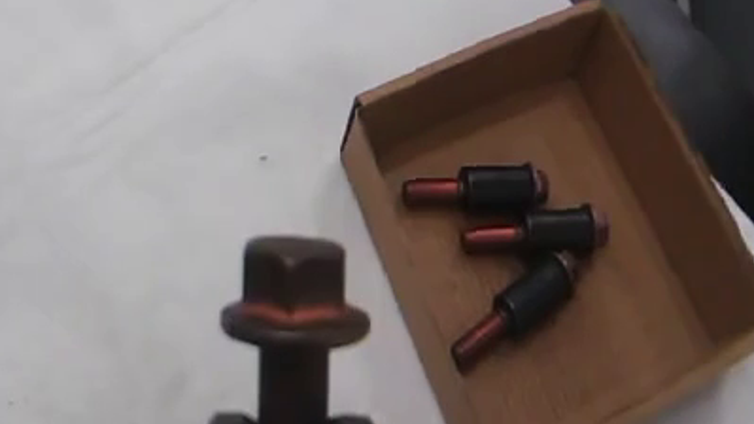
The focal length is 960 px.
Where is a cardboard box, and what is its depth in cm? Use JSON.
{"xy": [675, 303], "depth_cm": 36.7}
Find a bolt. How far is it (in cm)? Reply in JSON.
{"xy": [291, 313], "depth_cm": 11.4}
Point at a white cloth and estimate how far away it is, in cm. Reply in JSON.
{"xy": [36, 48], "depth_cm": 36.7}
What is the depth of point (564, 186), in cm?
37.5
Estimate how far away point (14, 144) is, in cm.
35.5
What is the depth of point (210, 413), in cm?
33.4
